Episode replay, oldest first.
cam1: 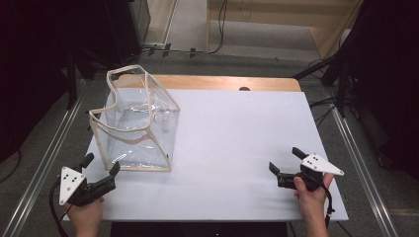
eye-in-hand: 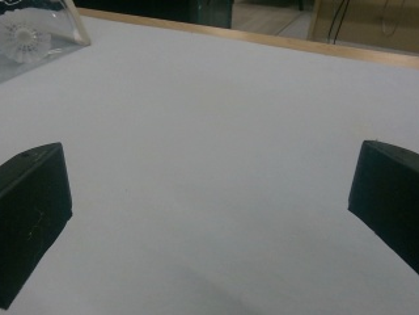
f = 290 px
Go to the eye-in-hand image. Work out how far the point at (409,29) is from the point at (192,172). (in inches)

About 56.1 inches.

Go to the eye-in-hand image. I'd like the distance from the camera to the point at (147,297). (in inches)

It's 5.7 inches away.

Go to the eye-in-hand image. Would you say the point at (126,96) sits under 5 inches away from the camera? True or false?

false

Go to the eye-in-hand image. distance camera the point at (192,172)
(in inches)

Around 8.4 inches.

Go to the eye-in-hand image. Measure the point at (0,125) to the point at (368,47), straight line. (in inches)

About 58.3 inches apart.

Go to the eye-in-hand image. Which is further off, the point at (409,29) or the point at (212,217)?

The point at (409,29) is further.

